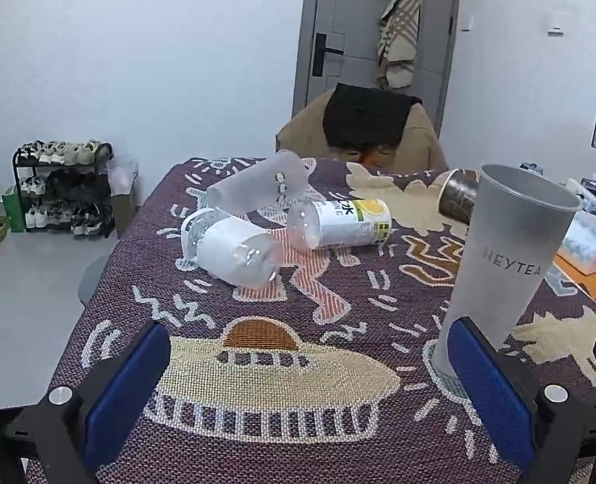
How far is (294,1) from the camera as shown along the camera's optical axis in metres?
1.507

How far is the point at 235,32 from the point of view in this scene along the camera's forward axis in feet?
5.118

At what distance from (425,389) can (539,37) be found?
1491 millimetres

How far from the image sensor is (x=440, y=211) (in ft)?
2.023

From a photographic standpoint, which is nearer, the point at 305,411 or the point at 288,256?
the point at 305,411

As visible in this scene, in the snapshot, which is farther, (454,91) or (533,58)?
(454,91)

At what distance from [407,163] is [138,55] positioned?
150.2 cm

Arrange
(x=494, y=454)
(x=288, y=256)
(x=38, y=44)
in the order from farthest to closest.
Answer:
(x=38, y=44) > (x=288, y=256) > (x=494, y=454)

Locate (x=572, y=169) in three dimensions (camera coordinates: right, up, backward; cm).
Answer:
(99.3, 24.9, -95.4)

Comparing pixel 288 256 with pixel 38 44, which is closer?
pixel 288 256

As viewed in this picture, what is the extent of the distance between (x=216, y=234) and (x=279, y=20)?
5.414ft

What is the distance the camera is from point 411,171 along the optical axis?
41.43 inches

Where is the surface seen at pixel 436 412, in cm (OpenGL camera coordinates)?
(11.5, -14.5, -25.2)

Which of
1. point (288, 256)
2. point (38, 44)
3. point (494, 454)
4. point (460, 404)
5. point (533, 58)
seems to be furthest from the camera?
point (38, 44)

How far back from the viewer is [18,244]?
163.2 cm

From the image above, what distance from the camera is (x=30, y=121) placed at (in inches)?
62.38

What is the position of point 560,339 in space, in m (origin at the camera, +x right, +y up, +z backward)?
(0.311, -0.122, -0.319)

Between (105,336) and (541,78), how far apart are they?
1.578 meters

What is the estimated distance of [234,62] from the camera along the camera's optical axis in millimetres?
1643

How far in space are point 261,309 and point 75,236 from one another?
6.376ft

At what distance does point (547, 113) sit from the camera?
1.051m

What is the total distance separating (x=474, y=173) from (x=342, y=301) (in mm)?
545

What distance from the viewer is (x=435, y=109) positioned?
73.17 inches
